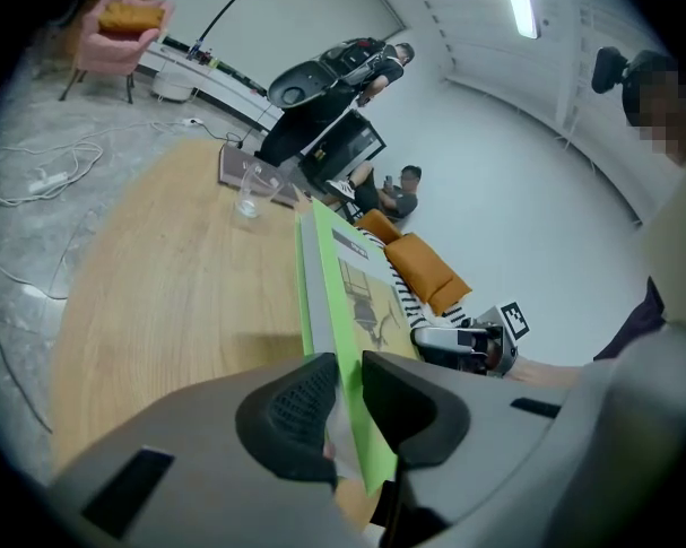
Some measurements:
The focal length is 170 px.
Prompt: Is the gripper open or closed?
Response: The gripper is closed on a green-edged book.

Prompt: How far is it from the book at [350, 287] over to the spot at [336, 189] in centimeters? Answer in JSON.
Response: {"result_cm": 125.9}

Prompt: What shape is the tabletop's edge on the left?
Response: It is curved.

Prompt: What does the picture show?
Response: A gripper holds a green-edged book over a wooden table in a room where several people are in the background.

